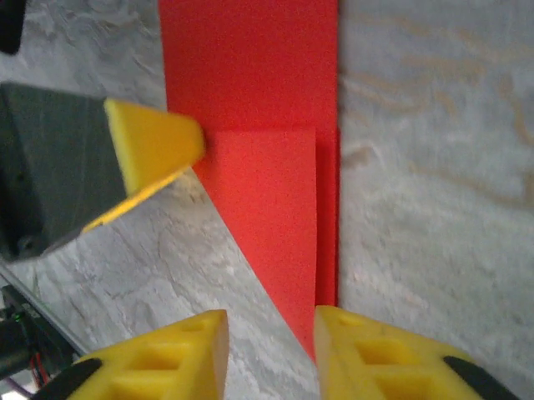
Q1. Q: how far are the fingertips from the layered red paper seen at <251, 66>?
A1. 9.7 centimeters

